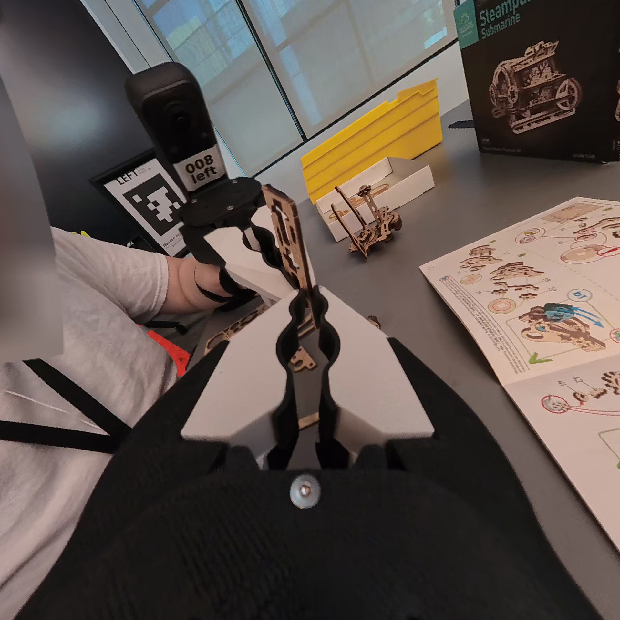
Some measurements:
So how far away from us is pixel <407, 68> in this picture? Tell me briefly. From the lens, pixel <407, 68> is about 2.349 meters away.
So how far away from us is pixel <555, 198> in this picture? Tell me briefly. From the lens, pixel <555, 198> is about 0.244 meters away.
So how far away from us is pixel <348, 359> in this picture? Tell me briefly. From the lens, pixel <348, 359> is about 0.086 meters away.
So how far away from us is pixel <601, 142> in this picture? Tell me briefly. From the lens, pixel <601, 142> is about 0.235 meters away.
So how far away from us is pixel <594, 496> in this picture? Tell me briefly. From the lens, pixel <594, 496> is about 0.105 meters away.
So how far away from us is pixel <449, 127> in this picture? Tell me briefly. From the lens, pixel <449, 127> is about 0.564 meters away.
